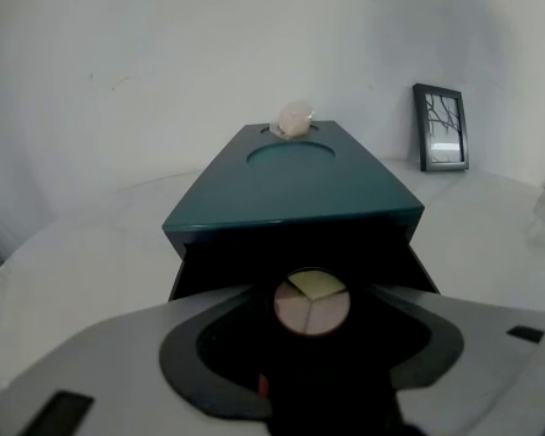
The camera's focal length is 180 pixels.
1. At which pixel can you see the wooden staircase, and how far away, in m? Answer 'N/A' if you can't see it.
N/A
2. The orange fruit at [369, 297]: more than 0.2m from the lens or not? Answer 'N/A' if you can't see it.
N/A
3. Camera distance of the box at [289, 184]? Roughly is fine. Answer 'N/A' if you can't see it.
0.12m
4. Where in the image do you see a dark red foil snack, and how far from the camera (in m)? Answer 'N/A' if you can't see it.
N/A
